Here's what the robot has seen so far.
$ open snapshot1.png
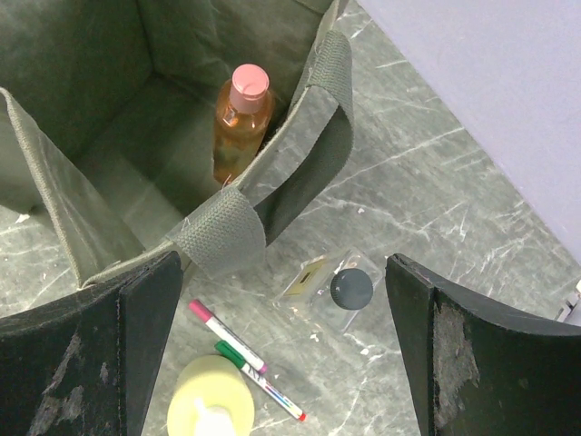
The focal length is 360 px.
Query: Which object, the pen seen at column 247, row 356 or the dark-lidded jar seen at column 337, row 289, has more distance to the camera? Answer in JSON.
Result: {"value": "pen"}
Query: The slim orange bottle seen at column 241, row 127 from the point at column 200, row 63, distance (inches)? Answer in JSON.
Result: {"value_in": 6.0}
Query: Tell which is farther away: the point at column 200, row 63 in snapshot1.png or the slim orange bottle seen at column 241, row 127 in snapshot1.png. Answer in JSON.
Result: {"value": "point at column 200, row 63 in snapshot1.png"}
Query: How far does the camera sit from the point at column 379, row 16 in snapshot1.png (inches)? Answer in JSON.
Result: {"value_in": 23.4}
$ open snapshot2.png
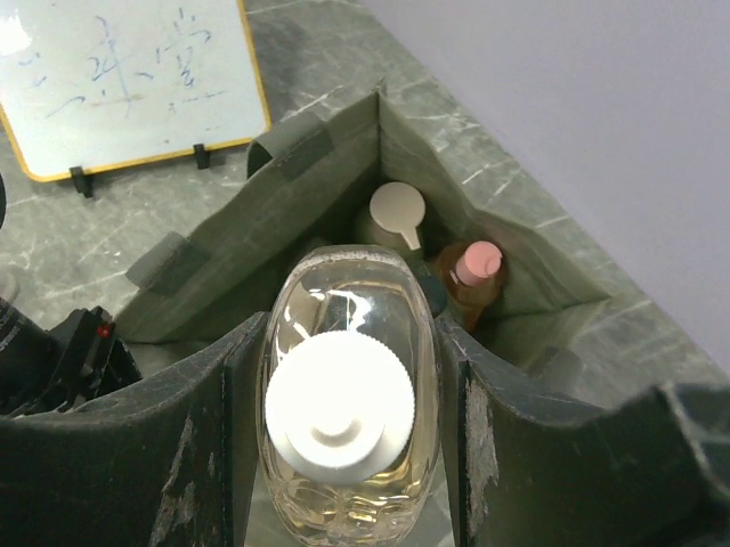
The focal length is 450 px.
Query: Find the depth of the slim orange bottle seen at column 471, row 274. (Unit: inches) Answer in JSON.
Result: {"value_in": 14.2}
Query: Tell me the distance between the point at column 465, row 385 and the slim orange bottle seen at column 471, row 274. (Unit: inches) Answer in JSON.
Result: {"value_in": 10.5}
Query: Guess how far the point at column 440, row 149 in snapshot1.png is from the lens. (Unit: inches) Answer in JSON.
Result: {"value_in": 22.9}
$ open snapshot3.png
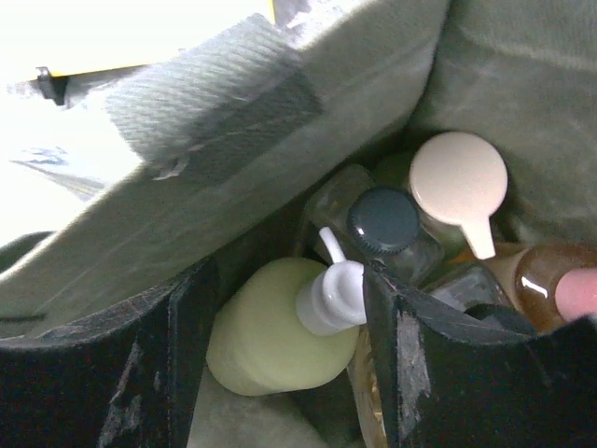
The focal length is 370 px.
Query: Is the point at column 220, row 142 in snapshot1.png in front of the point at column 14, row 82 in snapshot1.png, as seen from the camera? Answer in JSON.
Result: {"value": false}
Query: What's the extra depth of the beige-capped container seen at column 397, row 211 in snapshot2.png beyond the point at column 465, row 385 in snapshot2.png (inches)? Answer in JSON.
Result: {"value_in": 11.3}
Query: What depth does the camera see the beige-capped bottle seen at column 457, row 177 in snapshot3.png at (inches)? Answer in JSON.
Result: {"value_in": 7.1}
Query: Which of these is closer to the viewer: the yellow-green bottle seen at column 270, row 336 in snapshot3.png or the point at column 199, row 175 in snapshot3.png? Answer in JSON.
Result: {"value": "point at column 199, row 175 in snapshot3.png"}
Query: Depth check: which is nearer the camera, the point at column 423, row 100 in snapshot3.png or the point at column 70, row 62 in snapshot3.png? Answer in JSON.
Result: {"value": "point at column 423, row 100 in snapshot3.png"}
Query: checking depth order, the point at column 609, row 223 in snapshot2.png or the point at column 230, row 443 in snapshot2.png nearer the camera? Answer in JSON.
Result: {"value": "point at column 230, row 443 in snapshot2.png"}
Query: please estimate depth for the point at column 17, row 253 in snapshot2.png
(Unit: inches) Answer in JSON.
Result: {"value_in": 21.3}
